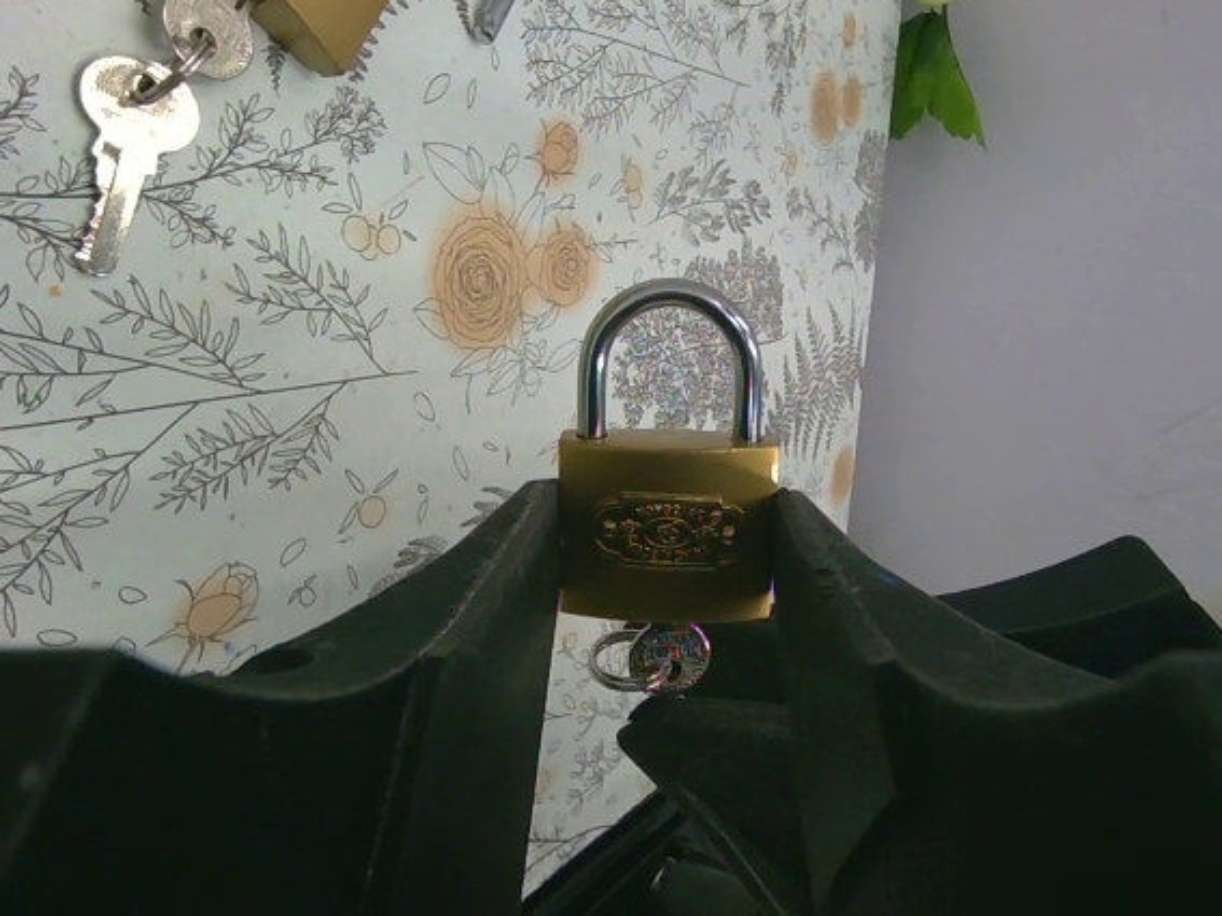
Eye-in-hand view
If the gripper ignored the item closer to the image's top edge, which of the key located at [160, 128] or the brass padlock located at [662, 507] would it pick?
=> the brass padlock
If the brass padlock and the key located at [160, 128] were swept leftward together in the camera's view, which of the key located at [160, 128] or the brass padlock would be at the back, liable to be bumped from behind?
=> the brass padlock
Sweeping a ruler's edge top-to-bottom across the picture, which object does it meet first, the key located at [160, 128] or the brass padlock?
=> the key
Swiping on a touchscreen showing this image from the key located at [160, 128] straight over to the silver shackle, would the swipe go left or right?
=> right
